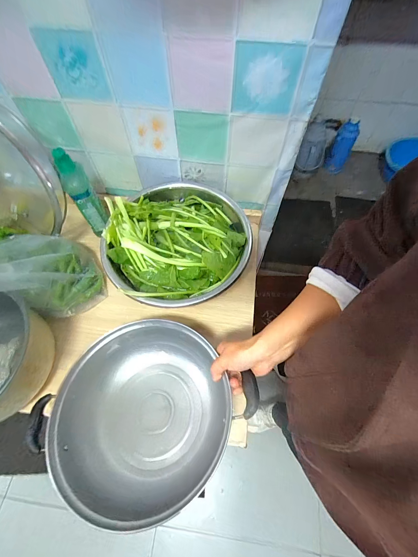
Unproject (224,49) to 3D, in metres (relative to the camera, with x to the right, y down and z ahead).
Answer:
(0.021, -0.320, 0.361)

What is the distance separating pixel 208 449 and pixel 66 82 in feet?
2.103

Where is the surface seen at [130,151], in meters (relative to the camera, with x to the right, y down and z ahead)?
(-0.162, -0.261, 0.532)

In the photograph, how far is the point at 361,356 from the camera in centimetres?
22.1

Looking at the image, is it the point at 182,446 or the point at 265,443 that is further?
the point at 265,443

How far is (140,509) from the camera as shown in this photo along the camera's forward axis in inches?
14.39

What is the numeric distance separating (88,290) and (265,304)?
96.9cm

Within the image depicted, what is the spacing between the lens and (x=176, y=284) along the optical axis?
479 millimetres

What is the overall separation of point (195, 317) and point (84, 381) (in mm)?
227

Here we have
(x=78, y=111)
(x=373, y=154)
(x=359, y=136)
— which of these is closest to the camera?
(x=78, y=111)

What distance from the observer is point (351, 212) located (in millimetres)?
1595

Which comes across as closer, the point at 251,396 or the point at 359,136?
the point at 251,396

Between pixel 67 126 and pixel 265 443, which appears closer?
pixel 67 126

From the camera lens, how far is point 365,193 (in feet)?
5.494

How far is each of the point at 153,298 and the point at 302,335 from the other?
9.70 inches

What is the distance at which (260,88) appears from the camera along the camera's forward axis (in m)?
0.398

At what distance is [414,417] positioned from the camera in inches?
5.71

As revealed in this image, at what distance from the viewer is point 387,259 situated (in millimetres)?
276

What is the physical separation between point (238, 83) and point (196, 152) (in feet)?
0.461

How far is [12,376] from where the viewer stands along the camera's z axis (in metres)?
0.396

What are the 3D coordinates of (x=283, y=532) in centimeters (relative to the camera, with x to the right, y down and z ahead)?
(26.8, 90.9, 92.4)

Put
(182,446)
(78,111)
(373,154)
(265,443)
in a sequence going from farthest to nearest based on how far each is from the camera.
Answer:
(373,154) → (265,443) → (78,111) → (182,446)

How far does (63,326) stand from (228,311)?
1.128ft
